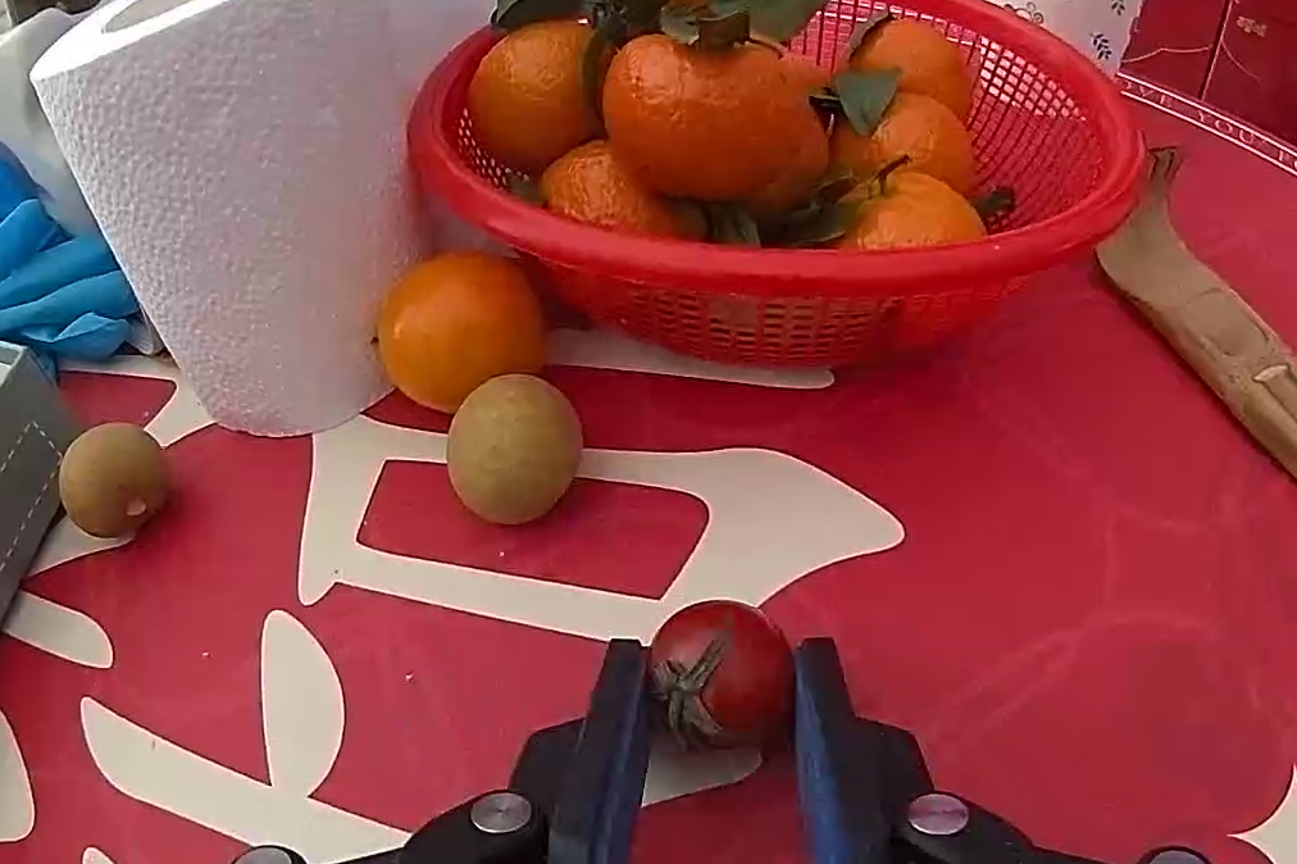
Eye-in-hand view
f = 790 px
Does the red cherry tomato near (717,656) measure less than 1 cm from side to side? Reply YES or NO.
NO
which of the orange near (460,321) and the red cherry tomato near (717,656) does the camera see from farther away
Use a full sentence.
Looking at the orange near (460,321) and the red cherry tomato near (717,656), the one further back is the orange.
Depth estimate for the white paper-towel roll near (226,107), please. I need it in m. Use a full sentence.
The z-distance from the camera to the white paper-towel roll near (226,107) is 0.107 m.
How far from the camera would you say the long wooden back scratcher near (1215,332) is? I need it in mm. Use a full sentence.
The distance from the camera to the long wooden back scratcher near (1215,332) is 171 mm.
